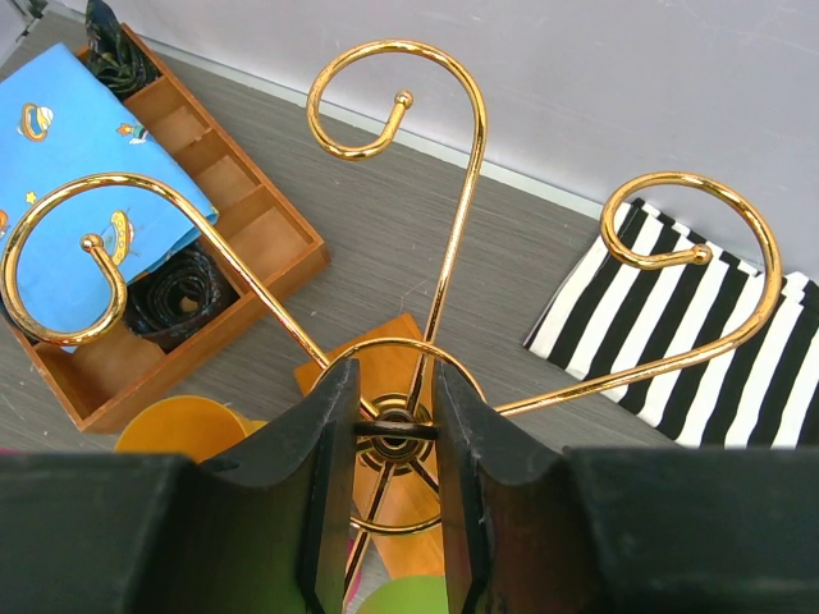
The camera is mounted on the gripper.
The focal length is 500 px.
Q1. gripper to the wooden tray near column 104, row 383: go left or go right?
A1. left

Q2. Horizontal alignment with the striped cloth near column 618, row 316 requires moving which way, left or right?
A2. right

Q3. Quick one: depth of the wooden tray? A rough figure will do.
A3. 466 millimeters

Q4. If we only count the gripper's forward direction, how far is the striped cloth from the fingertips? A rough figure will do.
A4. 225 millimeters

